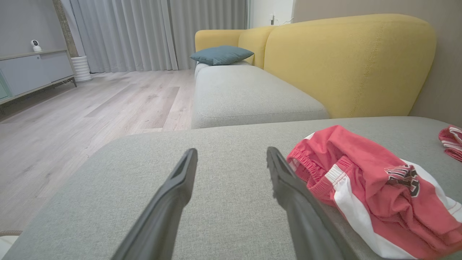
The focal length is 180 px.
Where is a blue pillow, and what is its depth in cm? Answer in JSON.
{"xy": [223, 55], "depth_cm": 163.5}
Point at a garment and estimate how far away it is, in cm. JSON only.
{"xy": [385, 194], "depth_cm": 19.1}
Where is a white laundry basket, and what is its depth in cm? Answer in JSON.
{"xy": [82, 77], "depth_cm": 263.0}
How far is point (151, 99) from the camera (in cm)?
189.4
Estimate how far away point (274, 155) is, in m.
0.097
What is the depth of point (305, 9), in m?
1.423
